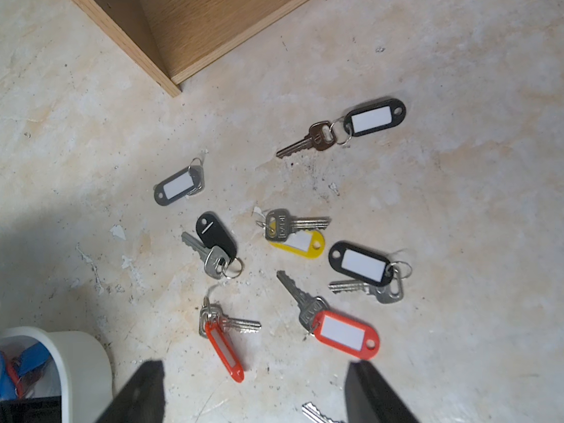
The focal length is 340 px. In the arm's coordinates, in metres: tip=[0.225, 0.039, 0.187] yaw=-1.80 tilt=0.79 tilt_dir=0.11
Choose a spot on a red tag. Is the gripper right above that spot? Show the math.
Red tag: pixel (339, 331)
Spot straight below the gripper: (321, 323)
Error right in the picture ≈ 0.013 m
Error up in the picture ≈ -0.004 m
Picture right, in the arm's axes = (cos(yaw), sin(yaw)) = (cos(-1.80), sin(-1.80)) = (-0.227, -0.974)
Picture up, in the arm's axes = (-sin(yaw), cos(yaw)) = (0.974, -0.227)
Move = error right × picture right + error up × picture up = 0.013 × (-0.227, -0.974) + (-0.004) × (0.974, -0.227) = (-0.007, -0.012) m
Goal = tip + move = (0.225, 0.039) + (-0.007, -0.012) = (0.218, 0.027) m
Distance to move = √((-0.007)² + (-0.012)²) = 0.014 m
Lined up (within 0.02 m)? 0.014 < 0.02, so yes
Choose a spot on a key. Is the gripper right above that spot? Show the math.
Key: pixel (282, 223)
Spot straight below the gripper: (321, 323)
Error right in the picture ≈ -0.028 m
Error up in the picture ≈ 0.072 m
Picture right, in the arm's axes = (cos(yaw), sin(yaw)) = (cos(-1.80), sin(-1.80)) = (-0.227, -0.974)
Picture up, in the arm's axes = (-sin(yaw), cos(yaw)) = (0.974, -0.227)
Move = error right × picture right + error up × picture up = -0.028 × (-0.227, -0.974) + 0.072 × (0.974, -0.227) = (0.076, 0.011) m
Goal = tip + move = (0.225, 0.039) + (0.076, 0.011) = (0.301, 0.050) m
Distance to move = √(0.076² + 0.011²) = 0.077 m
Lined up (within 0.02 m)? 0.077 ≥ 0.02, so no
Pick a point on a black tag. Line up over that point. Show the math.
Black tag: pixel (214, 236)
Spot straight below the gripper: (321, 323)
Error right in the picture ≈ -0.088 m
Error up in the picture ≈ 0.064 m
Picture right, in the arm's axes = (cos(yaw), sin(yaw)) = (cos(-1.80), sin(-1.80)) = (-0.227, -0.974)
Picture up, in the arm's axes = (-sin(yaw), cos(yaw)) = (0.974, -0.227)
Move = error right × picture right + error up × picture up = -0.088 × (-0.227, -0.974) + 0.064 × (0.974, -0.227) = (0.082, 0.071) m
Goal = tip + move = (0.225, 0.039) + (0.082, 0.071) = (0.307, 0.110) m
Distance to move = √(0.082² + 0.071²) = 0.108 m
Lined up to begin with (within 0.02 m)? 0.108 ≥ 0.02, so no
